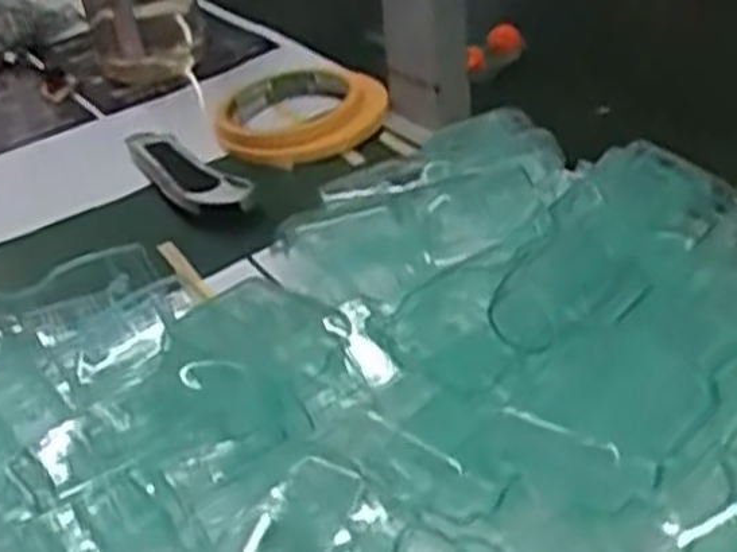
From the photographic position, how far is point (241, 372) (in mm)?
352

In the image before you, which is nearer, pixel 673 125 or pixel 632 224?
pixel 632 224

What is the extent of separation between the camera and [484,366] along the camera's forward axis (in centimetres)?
35.1

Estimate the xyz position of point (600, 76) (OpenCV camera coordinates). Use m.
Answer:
(0.184, -0.159, 0.798)

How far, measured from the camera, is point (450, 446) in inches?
13.58

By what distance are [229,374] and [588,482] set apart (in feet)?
0.426

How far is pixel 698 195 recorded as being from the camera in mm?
399

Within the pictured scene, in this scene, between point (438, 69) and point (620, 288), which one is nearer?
point (620, 288)

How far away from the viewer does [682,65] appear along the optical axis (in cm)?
83.1

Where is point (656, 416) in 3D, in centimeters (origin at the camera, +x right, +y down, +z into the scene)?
(8.9, 4.3, 30.9)

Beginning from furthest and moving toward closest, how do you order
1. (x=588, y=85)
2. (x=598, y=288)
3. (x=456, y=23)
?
(x=588, y=85) > (x=456, y=23) > (x=598, y=288)

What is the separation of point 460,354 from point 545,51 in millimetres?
454

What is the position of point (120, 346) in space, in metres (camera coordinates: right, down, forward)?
(-0.099, 0.028, 0.391)

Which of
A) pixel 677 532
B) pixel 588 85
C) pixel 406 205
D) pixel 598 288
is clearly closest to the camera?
pixel 677 532

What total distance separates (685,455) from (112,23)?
2.065ft

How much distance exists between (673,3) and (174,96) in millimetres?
402

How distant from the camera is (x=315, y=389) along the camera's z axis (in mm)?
375

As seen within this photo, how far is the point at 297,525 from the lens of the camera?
1.065 feet

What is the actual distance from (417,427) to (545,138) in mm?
232

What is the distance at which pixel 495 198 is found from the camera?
1.568ft

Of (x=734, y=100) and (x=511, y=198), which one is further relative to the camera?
(x=734, y=100)

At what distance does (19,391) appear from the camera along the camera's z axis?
387 millimetres

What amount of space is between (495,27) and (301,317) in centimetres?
41.1
